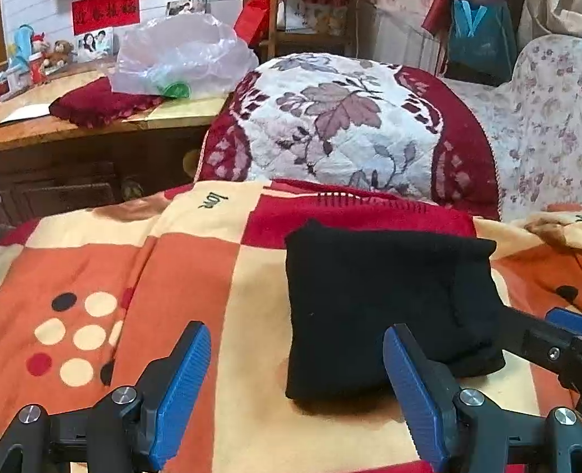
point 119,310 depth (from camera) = 29.4 cm
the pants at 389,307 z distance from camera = 25.8 cm
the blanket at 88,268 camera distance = 33.4 cm
